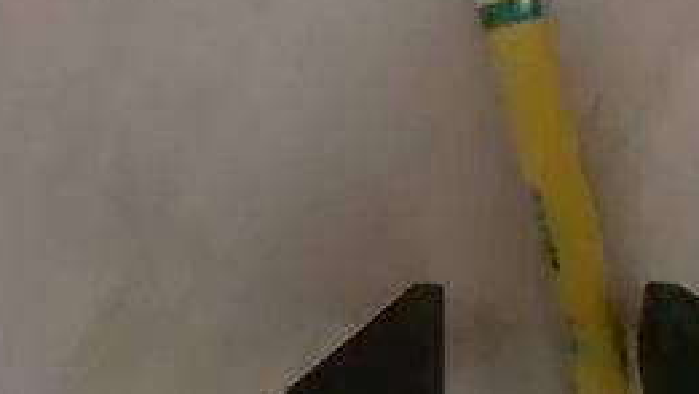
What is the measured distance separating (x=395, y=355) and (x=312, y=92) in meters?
0.037

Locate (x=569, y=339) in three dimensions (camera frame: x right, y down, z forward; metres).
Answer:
(0.027, 0.017, 0.104)

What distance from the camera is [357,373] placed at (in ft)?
0.255

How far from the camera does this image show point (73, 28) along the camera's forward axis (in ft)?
0.350

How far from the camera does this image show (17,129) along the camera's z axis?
0.108 meters

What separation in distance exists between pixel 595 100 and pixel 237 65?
0.044 meters

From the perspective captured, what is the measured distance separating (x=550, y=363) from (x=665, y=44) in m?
0.042

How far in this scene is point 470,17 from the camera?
0.104 metres

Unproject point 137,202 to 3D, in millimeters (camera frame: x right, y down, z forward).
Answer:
(-25, 1, 108)

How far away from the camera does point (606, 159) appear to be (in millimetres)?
104

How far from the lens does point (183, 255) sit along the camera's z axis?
10.9 centimetres

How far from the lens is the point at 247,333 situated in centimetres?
10.9

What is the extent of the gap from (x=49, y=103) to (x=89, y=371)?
33mm

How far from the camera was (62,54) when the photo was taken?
0.351ft

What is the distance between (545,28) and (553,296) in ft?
0.108

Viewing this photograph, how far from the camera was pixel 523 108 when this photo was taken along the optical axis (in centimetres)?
9.9

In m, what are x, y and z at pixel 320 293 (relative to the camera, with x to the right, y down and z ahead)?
(-0.003, 0.012, 0.108)
